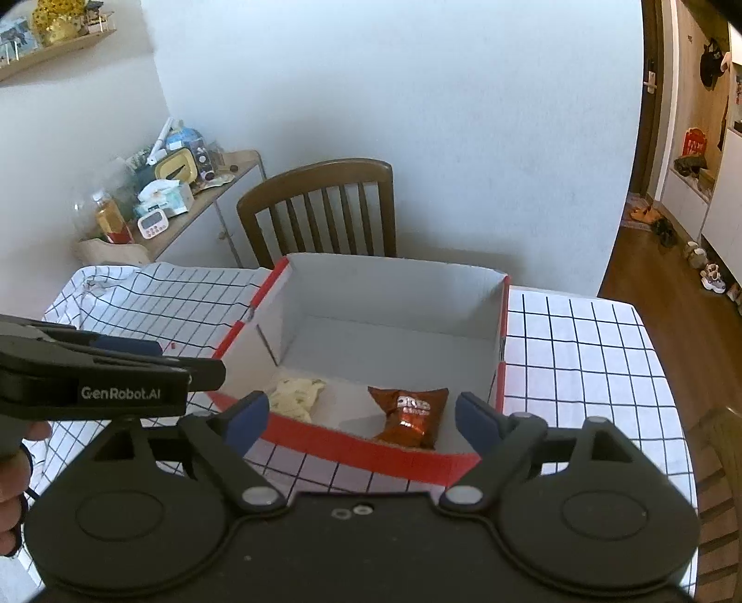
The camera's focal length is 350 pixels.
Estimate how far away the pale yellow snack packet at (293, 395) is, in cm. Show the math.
Physical span ≈ 5.1 cm
Endpoints: (272, 389), (316, 402)
Span in the image = √((316 − 272)² + (402 − 389)²) = 46 px
Depth = focal length × physical span / span in the image = 350 × 5.1 / 46 = 38.8 cm
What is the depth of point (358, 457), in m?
0.299
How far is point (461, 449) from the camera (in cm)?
33.2
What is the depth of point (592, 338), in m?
0.401
